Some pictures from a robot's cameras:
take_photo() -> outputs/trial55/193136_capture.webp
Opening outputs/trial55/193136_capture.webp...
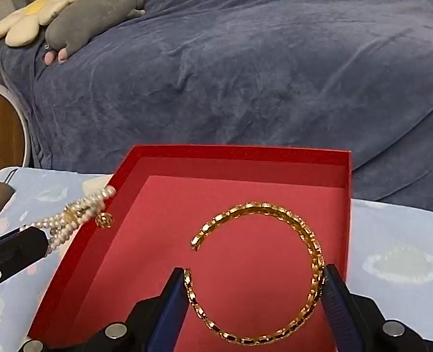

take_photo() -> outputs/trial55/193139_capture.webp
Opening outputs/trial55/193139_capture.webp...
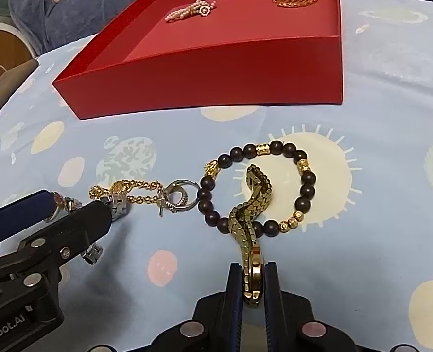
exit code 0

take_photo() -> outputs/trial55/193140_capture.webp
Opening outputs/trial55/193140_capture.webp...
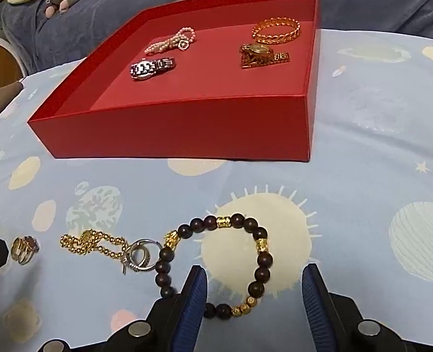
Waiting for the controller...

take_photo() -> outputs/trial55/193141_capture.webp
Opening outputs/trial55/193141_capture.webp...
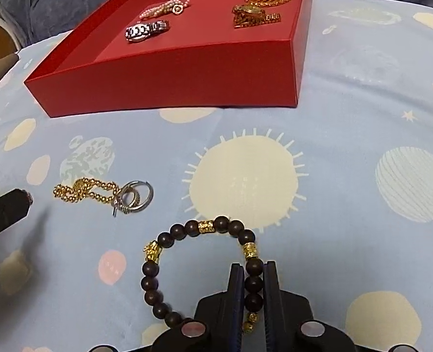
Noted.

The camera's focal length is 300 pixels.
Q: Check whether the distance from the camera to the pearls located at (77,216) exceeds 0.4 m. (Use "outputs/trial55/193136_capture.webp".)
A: no
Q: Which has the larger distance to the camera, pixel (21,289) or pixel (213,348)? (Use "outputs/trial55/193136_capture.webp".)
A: pixel (21,289)
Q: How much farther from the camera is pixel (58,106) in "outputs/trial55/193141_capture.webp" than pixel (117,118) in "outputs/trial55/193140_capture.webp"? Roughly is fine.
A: 0.05 m
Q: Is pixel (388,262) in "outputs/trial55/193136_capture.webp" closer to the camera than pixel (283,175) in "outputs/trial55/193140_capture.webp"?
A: no
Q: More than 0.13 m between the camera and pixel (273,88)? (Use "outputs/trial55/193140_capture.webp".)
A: yes
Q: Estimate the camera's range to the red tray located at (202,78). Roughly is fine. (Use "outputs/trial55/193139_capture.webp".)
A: about 0.19 m
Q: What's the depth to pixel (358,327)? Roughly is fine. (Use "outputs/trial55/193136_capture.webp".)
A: about 0.07 m
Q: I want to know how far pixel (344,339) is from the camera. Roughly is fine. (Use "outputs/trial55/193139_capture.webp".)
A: about 0.07 m
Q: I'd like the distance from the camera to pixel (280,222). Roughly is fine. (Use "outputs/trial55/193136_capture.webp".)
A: about 0.28 m
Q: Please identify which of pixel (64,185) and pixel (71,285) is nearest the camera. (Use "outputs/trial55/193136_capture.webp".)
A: pixel (71,285)
